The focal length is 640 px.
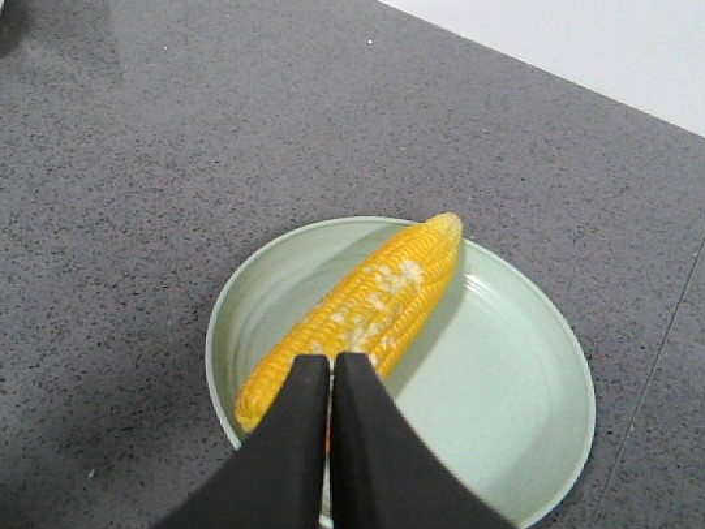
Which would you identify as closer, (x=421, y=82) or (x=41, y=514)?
(x=41, y=514)

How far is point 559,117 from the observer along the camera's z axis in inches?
22.52

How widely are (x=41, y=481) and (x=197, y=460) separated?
67mm

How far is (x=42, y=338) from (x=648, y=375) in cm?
33.8

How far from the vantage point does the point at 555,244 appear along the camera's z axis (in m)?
0.455

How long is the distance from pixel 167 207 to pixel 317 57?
0.241 metres

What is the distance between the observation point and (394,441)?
0.288 ft

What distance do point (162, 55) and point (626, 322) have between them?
16.38 inches

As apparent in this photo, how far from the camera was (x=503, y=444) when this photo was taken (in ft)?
1.078

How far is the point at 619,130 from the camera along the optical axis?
57.2cm

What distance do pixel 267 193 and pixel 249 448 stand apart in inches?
14.42

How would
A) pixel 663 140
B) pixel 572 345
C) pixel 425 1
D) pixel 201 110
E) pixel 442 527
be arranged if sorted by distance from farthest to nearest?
1. pixel 425 1
2. pixel 663 140
3. pixel 201 110
4. pixel 572 345
5. pixel 442 527

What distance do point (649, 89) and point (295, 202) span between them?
1.184 feet

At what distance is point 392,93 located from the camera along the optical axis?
55.9cm

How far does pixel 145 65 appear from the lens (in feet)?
1.725

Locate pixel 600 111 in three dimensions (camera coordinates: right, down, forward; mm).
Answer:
(224, -139, 590)

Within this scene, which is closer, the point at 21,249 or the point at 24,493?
the point at 24,493

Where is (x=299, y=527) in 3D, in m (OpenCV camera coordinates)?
(-0.006, 0.027, 0.068)

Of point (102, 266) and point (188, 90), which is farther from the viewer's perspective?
point (188, 90)

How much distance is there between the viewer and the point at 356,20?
0.642 meters

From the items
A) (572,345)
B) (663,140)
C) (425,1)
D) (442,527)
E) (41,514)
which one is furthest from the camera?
(425,1)

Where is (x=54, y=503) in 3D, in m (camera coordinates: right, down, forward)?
(-0.129, 0.103, 0.281)

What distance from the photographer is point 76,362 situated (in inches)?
12.94
